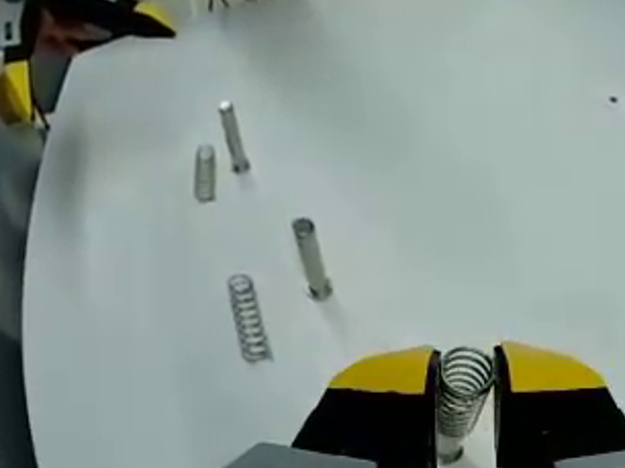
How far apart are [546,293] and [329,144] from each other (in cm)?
21.0

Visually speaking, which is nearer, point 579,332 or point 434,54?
point 579,332

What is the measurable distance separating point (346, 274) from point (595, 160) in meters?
0.232

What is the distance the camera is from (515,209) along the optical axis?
282 mm

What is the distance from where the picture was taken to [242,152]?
1.101 feet

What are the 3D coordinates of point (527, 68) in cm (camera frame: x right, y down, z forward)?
(23.6, -18.5, 41.5)

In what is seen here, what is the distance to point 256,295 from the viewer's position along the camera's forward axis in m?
0.269

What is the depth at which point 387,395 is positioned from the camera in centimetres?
8.8

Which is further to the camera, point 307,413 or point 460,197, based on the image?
point 460,197

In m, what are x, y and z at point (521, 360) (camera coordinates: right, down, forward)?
(0.048, 0.033, 0.093)

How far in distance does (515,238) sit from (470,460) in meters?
0.153

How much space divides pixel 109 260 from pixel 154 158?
114mm

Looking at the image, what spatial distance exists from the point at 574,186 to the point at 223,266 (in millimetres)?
265

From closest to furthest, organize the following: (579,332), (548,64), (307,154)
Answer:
(579,332) < (307,154) < (548,64)

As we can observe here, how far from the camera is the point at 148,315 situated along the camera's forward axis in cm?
26.8

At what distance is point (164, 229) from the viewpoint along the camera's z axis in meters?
0.316

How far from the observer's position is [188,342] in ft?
0.827

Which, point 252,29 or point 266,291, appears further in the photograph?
point 252,29

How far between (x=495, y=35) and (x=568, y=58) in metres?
0.104

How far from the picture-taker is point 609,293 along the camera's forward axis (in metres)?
0.223

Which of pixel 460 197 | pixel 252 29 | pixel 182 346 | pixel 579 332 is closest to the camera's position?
pixel 579 332

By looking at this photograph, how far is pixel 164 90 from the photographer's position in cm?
46.0

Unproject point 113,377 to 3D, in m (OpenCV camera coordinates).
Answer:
(-0.129, 0.090, 0.240)
